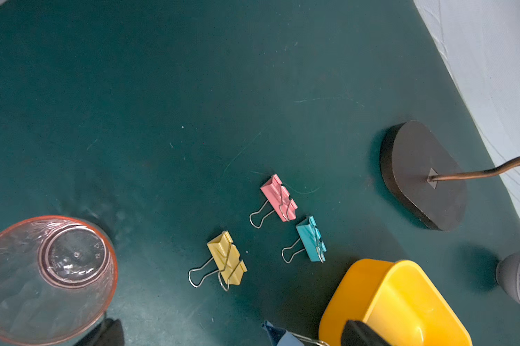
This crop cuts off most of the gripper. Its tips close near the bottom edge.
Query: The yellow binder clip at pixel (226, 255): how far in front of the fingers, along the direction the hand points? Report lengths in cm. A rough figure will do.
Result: 14 centimetres
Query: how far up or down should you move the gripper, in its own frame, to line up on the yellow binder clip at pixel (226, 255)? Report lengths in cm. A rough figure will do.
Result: down 7 centimetres
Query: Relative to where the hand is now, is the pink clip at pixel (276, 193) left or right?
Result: right
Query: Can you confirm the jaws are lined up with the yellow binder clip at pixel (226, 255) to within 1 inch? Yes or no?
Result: no
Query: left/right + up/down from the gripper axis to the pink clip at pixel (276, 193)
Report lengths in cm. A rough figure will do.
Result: right 5 centimetres, down 3 centimetres
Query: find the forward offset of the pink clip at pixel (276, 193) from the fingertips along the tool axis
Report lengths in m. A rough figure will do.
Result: 0.19 metres
